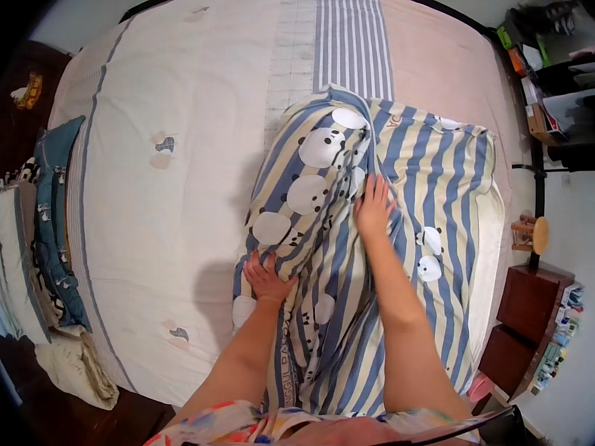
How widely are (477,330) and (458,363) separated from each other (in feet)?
0.509

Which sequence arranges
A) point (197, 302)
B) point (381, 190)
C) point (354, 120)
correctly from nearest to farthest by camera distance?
point (354, 120), point (381, 190), point (197, 302)

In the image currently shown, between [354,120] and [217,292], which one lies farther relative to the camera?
[217,292]

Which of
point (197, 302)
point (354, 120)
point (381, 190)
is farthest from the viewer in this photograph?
point (197, 302)

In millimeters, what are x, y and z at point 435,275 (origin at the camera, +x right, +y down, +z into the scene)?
(415, 159, 587)

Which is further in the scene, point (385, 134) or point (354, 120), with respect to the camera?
point (385, 134)

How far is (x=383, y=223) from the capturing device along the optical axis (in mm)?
512

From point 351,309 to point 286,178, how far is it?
377 millimetres

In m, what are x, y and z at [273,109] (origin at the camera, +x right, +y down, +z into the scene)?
(-0.070, -0.312, 0.570)

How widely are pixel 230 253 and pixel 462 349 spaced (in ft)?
2.931

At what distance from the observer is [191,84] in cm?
54.6

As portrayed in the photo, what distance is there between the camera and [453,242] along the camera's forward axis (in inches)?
22.70

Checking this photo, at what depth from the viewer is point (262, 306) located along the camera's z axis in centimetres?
53.7

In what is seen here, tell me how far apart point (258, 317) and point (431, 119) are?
74.5 cm

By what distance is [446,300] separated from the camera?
0.581 meters

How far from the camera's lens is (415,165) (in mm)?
571

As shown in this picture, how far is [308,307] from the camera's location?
58.2 cm

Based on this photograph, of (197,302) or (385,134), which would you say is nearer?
(385,134)

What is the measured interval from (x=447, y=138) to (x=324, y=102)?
0.384 meters

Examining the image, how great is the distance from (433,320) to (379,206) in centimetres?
43.6

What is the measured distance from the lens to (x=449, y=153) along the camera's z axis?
55.7cm

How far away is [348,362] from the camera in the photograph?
59.7 centimetres

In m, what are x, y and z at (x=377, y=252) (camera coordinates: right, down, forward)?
(0.172, 0.064, 0.471)
